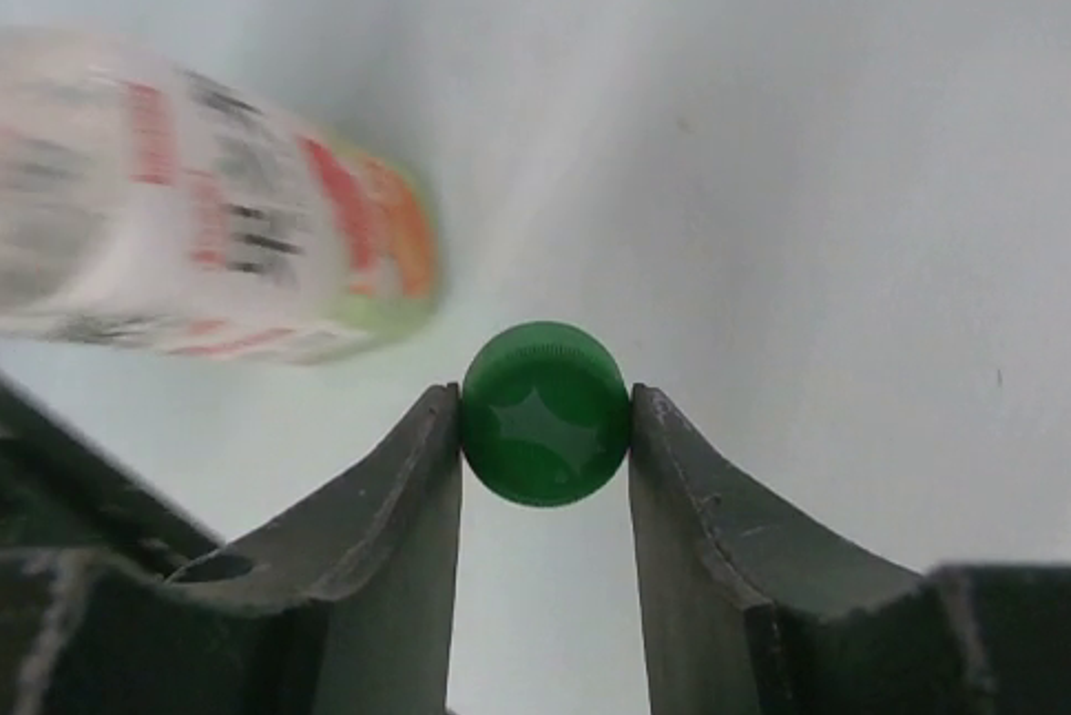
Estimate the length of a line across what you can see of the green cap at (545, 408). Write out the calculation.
Real size ~ 3.0 cm
Edge pixels: (545, 322), (545, 508)
Size in the image = 508 - 322 = 186 px
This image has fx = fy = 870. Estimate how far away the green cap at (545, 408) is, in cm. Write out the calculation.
Depth = focal length * real size / size in the image = 870 * 3.0 / 186 = 14.0 cm
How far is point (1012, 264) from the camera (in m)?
0.29
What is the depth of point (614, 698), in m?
0.32
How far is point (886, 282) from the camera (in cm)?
30.6
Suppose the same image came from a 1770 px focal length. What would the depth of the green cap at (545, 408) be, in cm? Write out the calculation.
Depth = focal length * real size / size in the image = 1770 * 3.0 / 186 = 28.5 cm
